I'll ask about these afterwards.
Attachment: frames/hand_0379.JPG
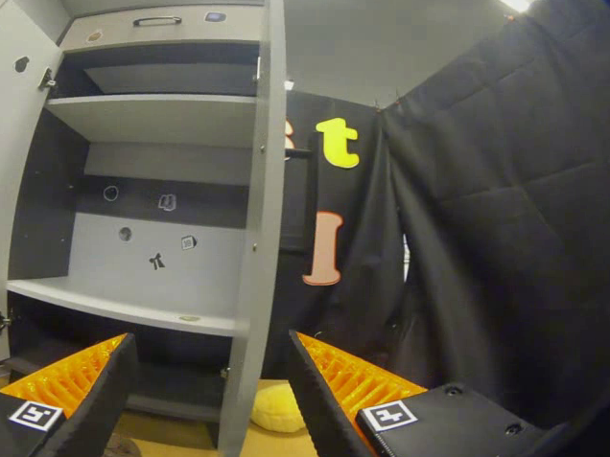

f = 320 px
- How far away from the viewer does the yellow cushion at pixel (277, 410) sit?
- 0.570 meters from the camera.
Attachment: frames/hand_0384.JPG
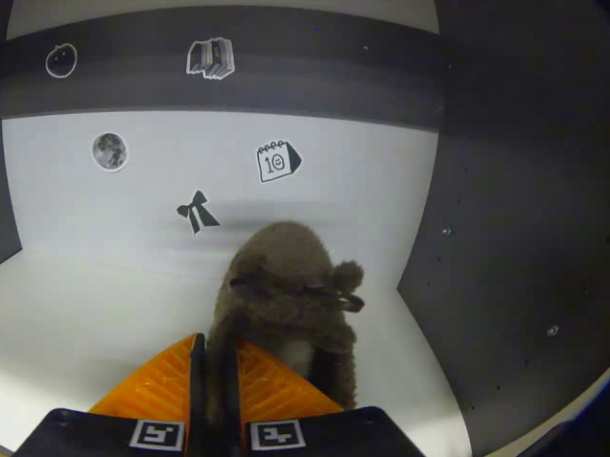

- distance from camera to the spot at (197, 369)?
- 0.105 meters or so.
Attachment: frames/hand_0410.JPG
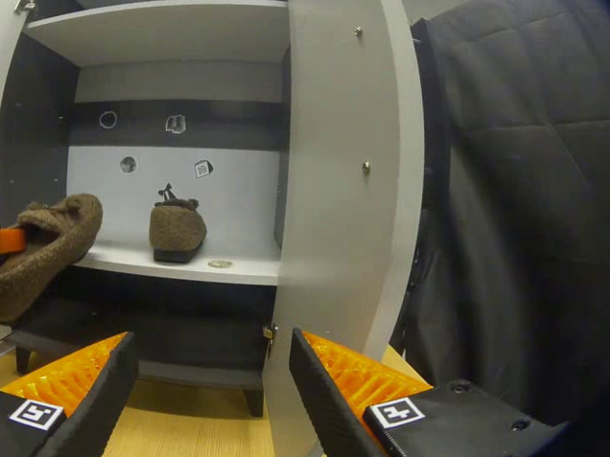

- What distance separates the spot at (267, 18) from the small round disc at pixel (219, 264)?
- I'd say 0.460 meters.
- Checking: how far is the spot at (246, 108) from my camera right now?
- About 0.609 meters.
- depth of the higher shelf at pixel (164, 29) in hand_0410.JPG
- Close to 0.393 meters.
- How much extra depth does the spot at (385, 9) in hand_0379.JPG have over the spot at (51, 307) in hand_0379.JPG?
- 0.533 meters more distance.
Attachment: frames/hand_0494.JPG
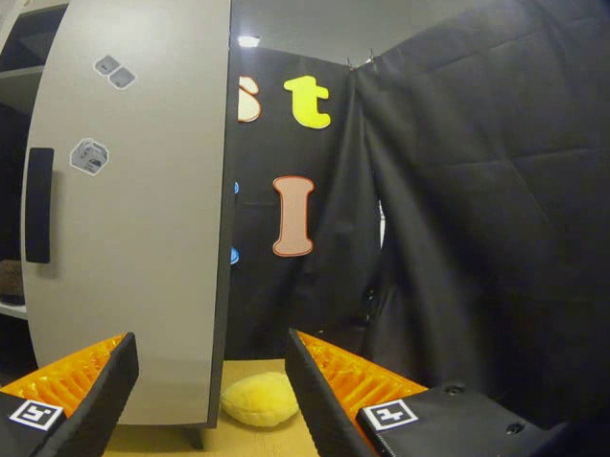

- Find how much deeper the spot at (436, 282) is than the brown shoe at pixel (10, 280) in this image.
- My estimate is 0.578 meters.
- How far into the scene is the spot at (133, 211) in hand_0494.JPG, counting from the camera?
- 0.303 meters.
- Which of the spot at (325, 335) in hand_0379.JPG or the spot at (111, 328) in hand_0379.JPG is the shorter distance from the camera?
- It's the spot at (111, 328) in hand_0379.JPG.
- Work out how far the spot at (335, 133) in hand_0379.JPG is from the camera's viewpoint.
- Looks like 1.307 meters.
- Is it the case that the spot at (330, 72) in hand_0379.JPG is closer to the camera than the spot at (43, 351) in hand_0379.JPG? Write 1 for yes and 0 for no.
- 0
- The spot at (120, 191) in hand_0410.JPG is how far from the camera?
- About 0.588 meters.
